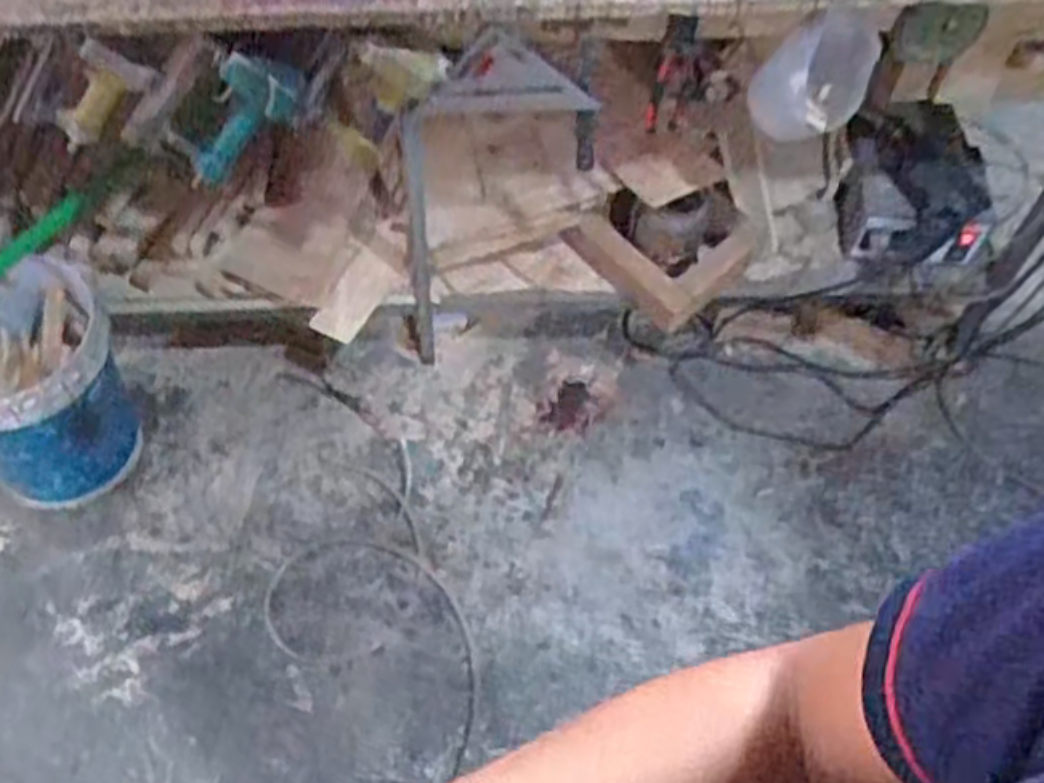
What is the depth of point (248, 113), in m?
1.259
